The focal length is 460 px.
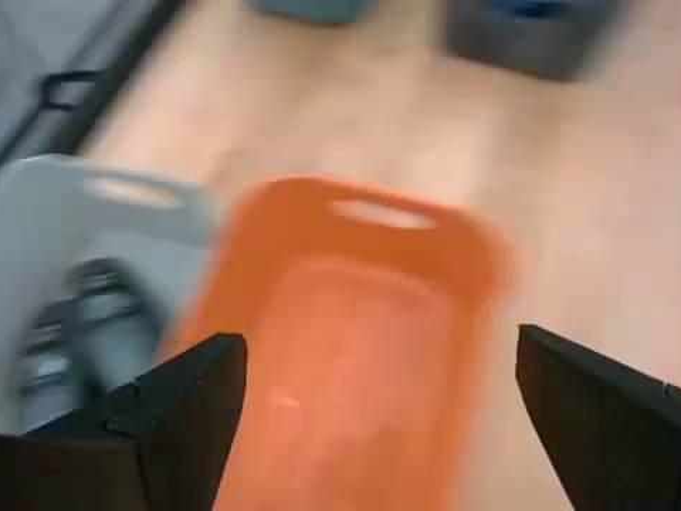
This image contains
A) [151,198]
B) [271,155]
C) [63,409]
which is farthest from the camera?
[271,155]

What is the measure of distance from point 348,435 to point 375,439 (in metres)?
0.016

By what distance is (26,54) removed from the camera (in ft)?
5.708

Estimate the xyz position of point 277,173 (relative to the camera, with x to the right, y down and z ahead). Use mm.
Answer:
(-47, -61, 345)

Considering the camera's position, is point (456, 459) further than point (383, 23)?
No

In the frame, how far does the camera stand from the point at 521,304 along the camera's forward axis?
0.287 meters

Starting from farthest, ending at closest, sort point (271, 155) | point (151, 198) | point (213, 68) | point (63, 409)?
point (213, 68), point (271, 155), point (151, 198), point (63, 409)

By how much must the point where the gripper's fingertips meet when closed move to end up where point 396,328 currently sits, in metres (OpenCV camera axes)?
(0.025, 0.025, 0.177)

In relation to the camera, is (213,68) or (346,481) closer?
(346,481)

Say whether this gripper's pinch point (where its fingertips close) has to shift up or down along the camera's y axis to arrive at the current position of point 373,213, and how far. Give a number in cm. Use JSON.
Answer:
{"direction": "up", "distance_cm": 4.3}

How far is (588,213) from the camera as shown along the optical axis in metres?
0.307

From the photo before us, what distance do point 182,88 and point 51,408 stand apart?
0.267 meters

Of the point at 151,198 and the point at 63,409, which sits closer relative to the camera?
the point at 63,409

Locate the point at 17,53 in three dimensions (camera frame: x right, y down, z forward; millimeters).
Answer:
(-1243, -778, 1748)

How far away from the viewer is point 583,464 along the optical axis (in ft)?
0.262

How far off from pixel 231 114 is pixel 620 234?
11.73 inches

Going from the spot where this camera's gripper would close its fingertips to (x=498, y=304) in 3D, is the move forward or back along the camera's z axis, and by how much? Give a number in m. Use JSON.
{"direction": "forward", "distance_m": 0.120}

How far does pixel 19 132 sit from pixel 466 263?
1836mm

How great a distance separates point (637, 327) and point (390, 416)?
0.158m

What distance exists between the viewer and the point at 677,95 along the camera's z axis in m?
0.338

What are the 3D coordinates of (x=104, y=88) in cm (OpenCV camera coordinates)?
(-19.6, -13.8, 37.7)

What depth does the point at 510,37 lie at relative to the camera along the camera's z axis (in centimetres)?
33.4

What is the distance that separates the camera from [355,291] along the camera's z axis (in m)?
0.298

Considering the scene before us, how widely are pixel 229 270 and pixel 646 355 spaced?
245 millimetres

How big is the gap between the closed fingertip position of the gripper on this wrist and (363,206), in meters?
0.153

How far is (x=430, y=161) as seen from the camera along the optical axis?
0.336m

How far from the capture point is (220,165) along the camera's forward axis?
353 mm
